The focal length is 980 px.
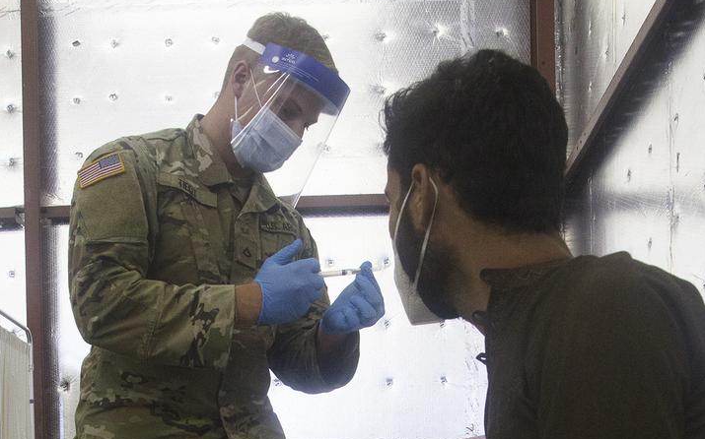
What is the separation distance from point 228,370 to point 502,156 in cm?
91

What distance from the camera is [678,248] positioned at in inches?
96.7

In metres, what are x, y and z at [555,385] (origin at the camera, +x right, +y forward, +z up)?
(0.21, 1.04, -0.18)

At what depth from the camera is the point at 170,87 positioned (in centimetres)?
459

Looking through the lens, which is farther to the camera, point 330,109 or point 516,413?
point 330,109

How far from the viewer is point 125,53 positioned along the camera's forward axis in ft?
15.1

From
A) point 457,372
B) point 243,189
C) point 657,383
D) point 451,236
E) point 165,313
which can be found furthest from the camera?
point 457,372

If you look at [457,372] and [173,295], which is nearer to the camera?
[173,295]

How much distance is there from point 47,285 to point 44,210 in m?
0.35

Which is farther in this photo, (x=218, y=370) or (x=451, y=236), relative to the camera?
(x=218, y=370)

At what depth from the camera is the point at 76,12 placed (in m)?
4.64

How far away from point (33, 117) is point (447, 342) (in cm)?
217

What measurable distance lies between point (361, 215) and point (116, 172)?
2.68m

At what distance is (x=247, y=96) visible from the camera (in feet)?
7.08

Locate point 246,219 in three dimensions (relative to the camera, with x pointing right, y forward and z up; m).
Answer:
(-0.23, 2.11, 0.00)

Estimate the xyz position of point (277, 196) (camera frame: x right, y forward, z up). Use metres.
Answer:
(-0.18, 2.35, 0.06)

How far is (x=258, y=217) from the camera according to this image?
7.01 feet

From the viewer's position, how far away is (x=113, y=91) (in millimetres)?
4604

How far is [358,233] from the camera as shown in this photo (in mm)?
4517

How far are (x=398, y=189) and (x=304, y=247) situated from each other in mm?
889

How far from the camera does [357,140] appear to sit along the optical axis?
15.0 ft

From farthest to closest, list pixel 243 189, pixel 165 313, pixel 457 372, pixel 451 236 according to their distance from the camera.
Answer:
pixel 457 372 → pixel 243 189 → pixel 165 313 → pixel 451 236

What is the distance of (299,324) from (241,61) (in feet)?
1.98
